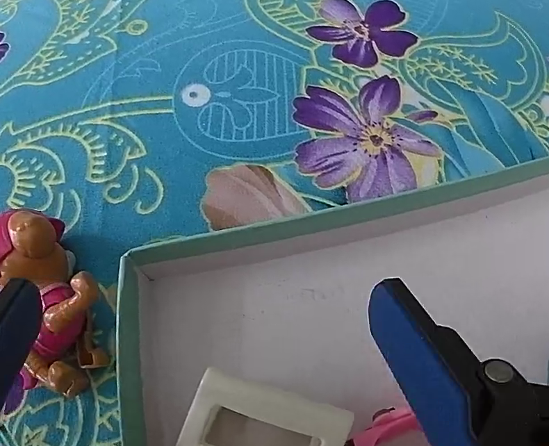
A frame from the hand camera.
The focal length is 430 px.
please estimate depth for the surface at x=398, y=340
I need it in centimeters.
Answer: 10.0 centimeters
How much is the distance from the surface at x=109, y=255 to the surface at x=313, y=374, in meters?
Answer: 0.102 meters
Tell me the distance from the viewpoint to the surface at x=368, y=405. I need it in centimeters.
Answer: 15.6 centimeters
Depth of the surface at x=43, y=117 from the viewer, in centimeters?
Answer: 20.3 centimeters
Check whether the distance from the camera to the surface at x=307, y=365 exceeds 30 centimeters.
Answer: No
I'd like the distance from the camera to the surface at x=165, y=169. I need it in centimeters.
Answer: 19.7 centimeters
